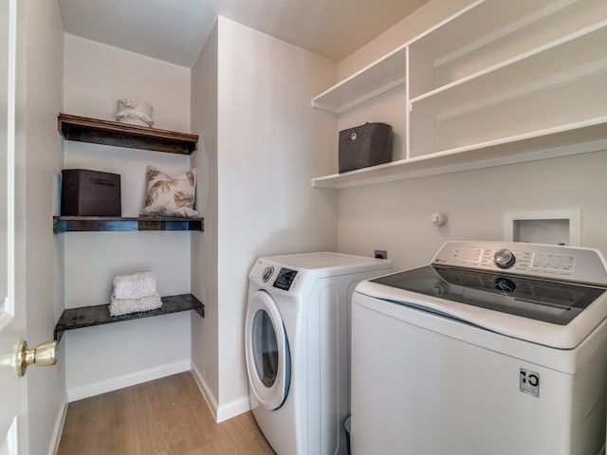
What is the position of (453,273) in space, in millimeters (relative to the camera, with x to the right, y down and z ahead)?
(645, 197, 1205)

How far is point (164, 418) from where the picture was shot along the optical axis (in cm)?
174

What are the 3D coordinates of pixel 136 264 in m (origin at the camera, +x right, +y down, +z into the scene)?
(-1.26, 0.28, 2.12)

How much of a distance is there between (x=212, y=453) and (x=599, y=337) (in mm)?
1707

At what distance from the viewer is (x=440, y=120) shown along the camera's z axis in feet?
5.16

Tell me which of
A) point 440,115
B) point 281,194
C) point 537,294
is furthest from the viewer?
point 281,194

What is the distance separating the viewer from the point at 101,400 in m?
1.92

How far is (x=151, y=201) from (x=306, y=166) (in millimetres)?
1132

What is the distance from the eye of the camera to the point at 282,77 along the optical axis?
196 cm

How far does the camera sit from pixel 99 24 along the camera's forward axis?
1790mm

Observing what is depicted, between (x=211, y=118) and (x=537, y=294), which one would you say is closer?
(x=537, y=294)

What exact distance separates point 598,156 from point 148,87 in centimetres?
269

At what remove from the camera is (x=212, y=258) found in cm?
179

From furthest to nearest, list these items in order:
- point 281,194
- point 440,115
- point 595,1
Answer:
point 281,194 > point 440,115 > point 595,1

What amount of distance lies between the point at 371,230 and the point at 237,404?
4.69ft

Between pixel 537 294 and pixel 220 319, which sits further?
pixel 220 319

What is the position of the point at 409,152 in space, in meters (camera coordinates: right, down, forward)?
(0.54, -0.38, 1.43)

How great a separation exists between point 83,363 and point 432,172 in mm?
2620

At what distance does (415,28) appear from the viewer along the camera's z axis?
1.70 metres

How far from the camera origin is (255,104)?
1.84 meters

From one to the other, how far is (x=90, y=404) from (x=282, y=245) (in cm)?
166

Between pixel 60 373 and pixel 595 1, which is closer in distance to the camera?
pixel 595 1

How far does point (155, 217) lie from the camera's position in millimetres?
1886
